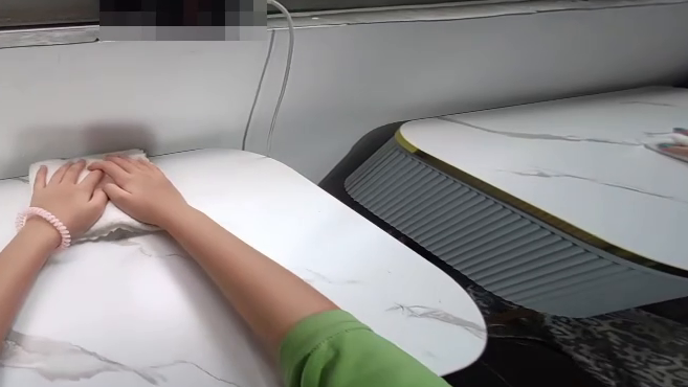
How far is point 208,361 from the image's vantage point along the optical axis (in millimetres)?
263

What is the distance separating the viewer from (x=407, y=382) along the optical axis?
233mm

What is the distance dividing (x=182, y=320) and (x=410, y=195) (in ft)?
1.776

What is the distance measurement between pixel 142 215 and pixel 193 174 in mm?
177

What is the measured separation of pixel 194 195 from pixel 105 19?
29.6 cm

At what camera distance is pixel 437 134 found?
83.5 centimetres

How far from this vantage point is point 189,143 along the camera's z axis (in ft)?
1.733

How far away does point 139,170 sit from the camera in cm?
36.4

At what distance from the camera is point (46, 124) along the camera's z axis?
12.14 inches

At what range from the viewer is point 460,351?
16.08 inches

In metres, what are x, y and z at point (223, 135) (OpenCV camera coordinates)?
(-0.148, -0.128, 0.569)

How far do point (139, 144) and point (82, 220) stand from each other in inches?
8.62

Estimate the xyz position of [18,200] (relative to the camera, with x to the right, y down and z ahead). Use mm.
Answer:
(-330, 1, 297)

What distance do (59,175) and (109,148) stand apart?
117 mm

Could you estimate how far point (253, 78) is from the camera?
0.499 meters

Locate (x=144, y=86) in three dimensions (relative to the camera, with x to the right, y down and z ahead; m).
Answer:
(-0.191, -0.180, 0.383)

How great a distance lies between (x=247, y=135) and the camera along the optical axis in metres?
0.599

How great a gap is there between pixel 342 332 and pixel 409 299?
7.34 inches
